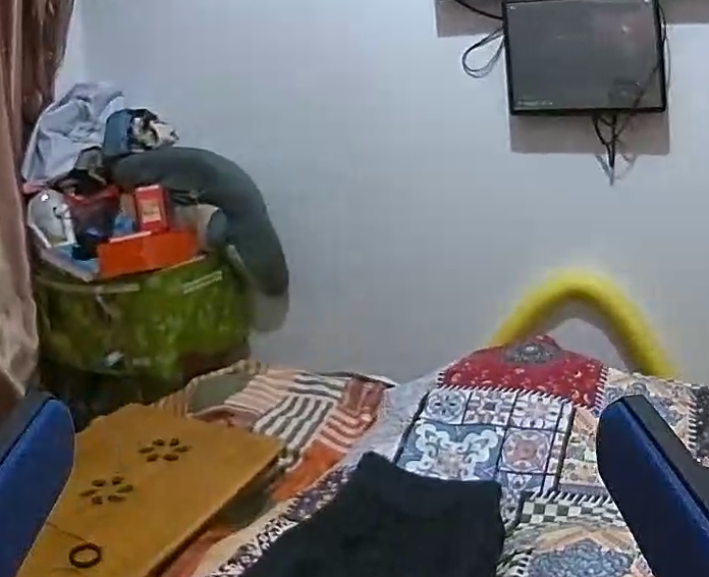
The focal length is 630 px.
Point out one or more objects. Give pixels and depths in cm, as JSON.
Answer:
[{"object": "wooden lap tray", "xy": [137, 516], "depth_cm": 77.3}]

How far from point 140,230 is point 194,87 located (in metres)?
0.552

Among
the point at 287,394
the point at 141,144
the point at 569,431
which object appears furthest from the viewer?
the point at 141,144

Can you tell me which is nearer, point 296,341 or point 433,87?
point 433,87

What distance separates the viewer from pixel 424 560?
574 mm

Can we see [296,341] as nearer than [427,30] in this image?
No

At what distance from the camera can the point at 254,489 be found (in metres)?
0.901

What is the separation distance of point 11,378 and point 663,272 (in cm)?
180.1

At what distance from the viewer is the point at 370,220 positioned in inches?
70.15

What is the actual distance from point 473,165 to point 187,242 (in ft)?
2.668

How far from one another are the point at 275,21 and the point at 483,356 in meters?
1.237

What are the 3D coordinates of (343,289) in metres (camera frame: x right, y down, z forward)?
(-0.032, 0.002, 1.871)

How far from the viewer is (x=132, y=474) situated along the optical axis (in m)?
0.870

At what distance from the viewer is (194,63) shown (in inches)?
73.65

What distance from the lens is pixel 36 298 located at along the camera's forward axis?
1.765m

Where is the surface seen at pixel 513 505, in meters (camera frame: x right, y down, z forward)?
(0.198, 0.272, 0.736)

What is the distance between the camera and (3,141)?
1.684 meters

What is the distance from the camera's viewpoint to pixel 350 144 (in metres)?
1.743
